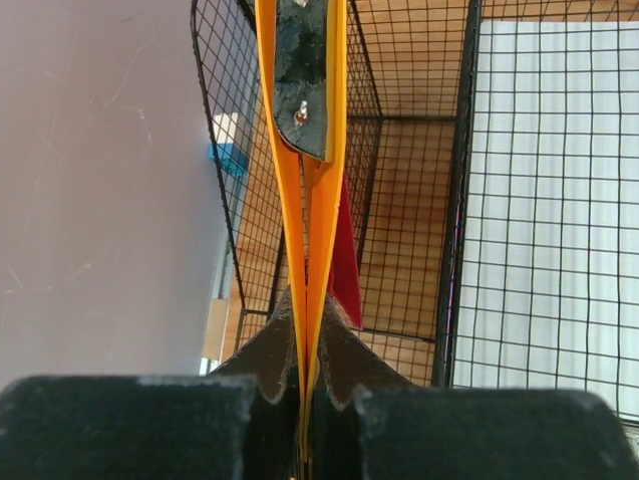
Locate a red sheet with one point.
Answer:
[346,264]

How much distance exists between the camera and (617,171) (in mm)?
288

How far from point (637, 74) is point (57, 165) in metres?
0.424

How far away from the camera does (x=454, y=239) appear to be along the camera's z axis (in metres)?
0.295

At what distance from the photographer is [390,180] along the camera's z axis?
0.494 m

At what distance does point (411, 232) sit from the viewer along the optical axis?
1.559 feet

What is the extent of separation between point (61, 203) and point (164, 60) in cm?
19.2

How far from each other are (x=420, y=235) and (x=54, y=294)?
1.144 feet

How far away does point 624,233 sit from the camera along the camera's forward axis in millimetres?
277

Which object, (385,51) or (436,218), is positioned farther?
(385,51)

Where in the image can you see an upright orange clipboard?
[313, 214]

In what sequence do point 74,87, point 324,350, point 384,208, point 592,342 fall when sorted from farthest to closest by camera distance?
1. point 384,208
2. point 74,87
3. point 592,342
4. point 324,350

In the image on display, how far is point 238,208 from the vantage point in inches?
21.07

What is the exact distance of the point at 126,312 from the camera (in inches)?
16.20

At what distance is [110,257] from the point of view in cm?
38.6

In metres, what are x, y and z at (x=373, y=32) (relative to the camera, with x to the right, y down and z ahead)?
(0.066, -0.254, 0.533)

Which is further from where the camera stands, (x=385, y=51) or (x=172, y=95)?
(x=385, y=51)

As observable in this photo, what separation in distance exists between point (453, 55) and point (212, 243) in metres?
0.370

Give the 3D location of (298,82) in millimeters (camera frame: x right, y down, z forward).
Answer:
(-4, -32, 88)
